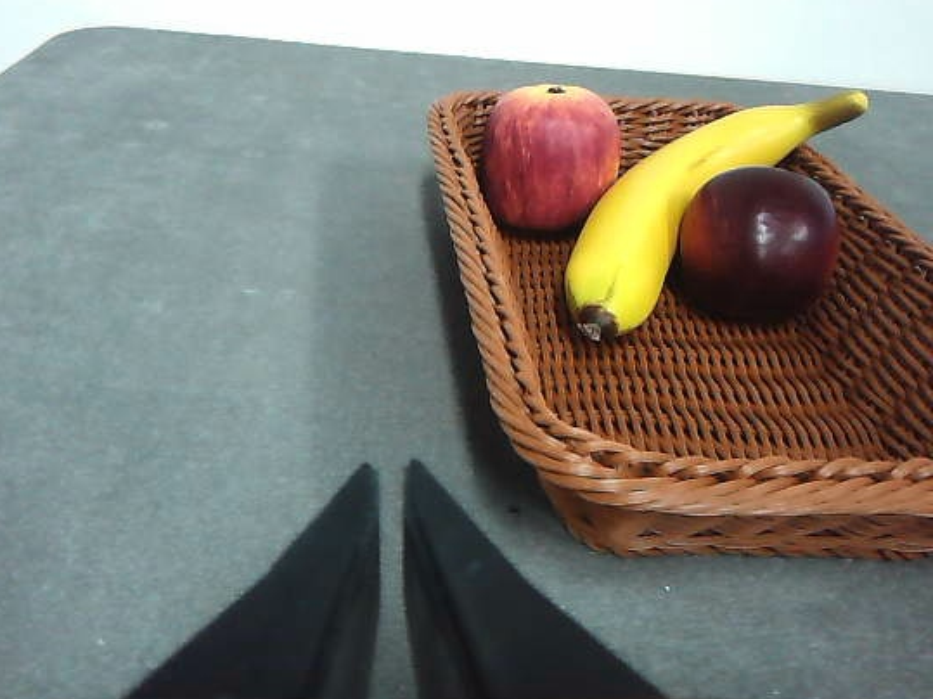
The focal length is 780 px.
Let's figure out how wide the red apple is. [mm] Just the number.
67
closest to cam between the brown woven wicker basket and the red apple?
brown woven wicker basket
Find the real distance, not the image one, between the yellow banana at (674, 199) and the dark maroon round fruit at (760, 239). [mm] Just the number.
48
